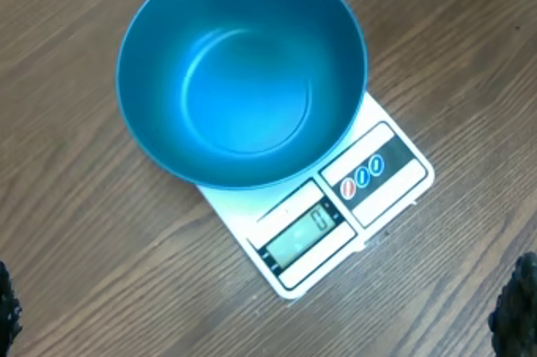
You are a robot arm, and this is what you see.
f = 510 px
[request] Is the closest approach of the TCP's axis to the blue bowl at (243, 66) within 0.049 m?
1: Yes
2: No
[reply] 2
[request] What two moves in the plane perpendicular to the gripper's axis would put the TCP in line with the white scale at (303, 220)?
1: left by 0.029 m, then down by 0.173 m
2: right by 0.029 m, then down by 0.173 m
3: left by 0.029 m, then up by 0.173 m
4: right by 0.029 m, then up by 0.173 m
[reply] 2
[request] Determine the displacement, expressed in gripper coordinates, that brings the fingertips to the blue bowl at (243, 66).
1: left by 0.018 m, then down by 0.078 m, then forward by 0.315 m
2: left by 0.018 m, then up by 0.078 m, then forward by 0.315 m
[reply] 1
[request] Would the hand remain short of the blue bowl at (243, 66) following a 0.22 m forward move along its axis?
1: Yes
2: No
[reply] 1
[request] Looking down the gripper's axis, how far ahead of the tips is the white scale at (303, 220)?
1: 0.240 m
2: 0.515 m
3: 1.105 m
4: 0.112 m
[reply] 1
